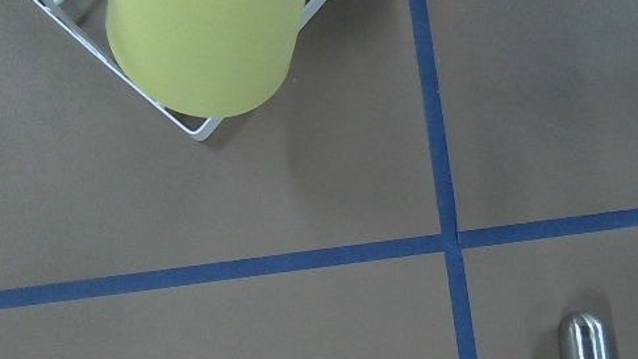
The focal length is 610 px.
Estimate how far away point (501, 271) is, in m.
0.335
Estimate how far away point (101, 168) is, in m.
0.331
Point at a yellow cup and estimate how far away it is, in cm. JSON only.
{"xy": [203, 19], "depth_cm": 19.7}
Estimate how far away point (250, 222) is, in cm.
33.2
